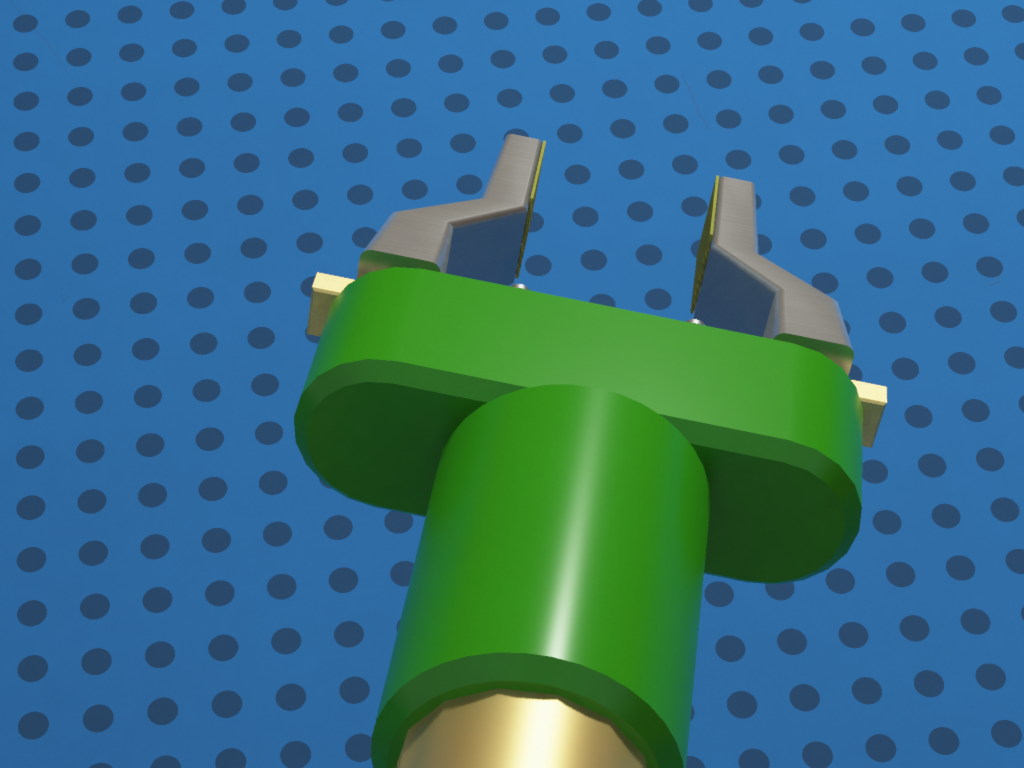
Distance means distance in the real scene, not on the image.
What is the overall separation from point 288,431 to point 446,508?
0.424 m

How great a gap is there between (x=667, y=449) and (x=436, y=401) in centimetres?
4.3

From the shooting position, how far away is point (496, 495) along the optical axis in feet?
1.239

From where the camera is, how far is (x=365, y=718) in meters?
0.740

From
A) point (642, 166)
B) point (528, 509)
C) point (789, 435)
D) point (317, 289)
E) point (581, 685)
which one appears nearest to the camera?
point (581, 685)

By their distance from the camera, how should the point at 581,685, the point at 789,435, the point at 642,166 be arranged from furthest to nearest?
1. the point at 642,166
2. the point at 789,435
3. the point at 581,685

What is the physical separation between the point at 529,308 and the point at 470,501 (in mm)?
58

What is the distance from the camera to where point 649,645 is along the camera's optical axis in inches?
14.05

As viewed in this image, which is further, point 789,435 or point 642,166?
point 642,166

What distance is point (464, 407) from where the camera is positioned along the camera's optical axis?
1.340 ft

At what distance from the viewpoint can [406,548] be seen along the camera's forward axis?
77.7 cm

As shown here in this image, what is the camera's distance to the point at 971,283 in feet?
2.769

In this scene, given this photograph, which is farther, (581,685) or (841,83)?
(841,83)

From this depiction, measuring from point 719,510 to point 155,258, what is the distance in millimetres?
469

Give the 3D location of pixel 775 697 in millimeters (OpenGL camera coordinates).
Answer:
(86, -102, -746)

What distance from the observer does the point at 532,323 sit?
1.387 ft

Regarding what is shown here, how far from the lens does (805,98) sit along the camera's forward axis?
2.936 feet

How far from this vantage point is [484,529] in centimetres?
37.1

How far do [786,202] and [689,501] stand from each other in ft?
1.595

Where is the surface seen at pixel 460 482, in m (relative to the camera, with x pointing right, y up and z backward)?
(-0.009, -0.017, -0.388)

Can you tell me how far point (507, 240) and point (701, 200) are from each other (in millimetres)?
405

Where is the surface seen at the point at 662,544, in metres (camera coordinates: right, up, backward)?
(0.025, -0.026, -0.376)

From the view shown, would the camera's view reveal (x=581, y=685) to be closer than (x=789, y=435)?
Yes
